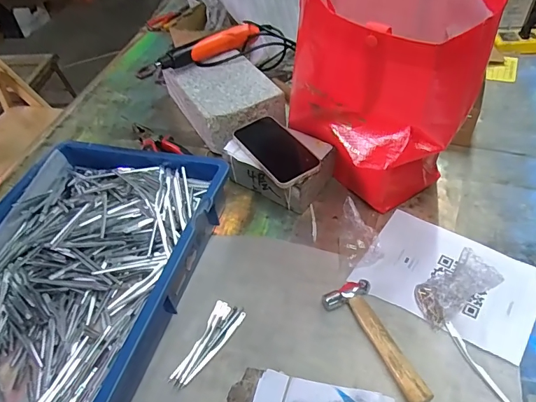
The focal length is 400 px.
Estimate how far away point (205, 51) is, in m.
0.73
